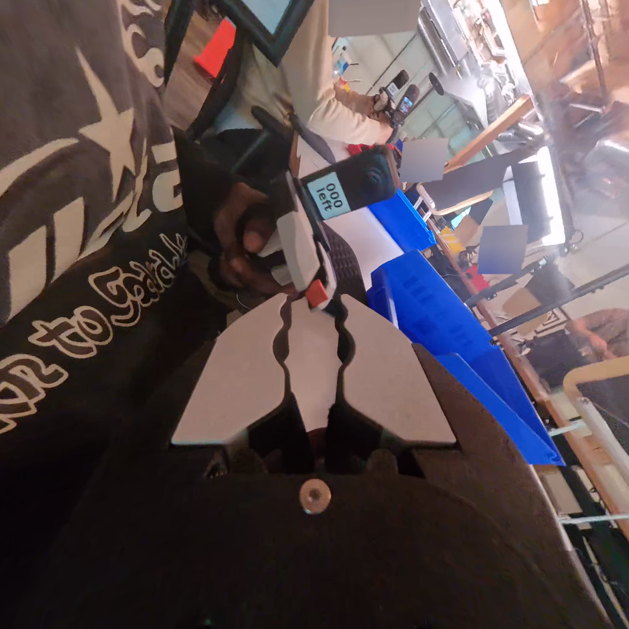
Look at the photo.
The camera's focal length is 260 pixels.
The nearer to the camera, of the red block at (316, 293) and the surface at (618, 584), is the red block at (316, 293).
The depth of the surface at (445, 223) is 171.6in.
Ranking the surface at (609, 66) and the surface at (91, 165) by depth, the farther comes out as the surface at (609, 66).
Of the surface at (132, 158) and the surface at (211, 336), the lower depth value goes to the surface at (132, 158).
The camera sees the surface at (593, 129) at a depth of 150.9in.
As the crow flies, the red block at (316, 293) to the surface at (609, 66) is 234.4in.
